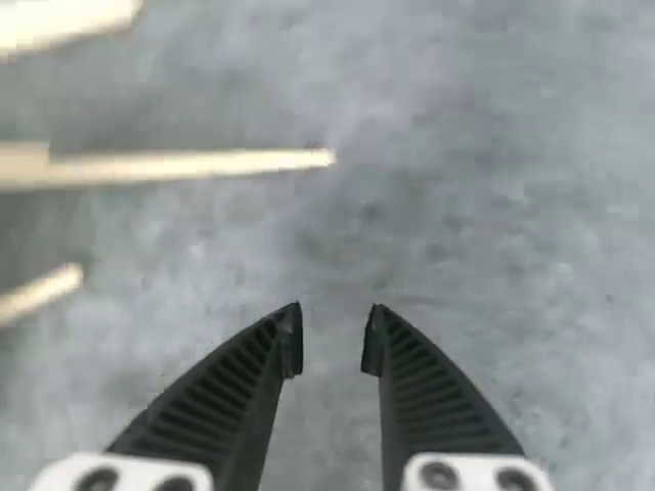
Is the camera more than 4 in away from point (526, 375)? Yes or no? Yes
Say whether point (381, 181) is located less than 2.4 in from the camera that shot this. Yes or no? No
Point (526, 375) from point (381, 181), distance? 2.9 in
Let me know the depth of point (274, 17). 5.1 in
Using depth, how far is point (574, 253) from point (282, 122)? 3.7 in
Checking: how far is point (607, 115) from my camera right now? 5.3 in
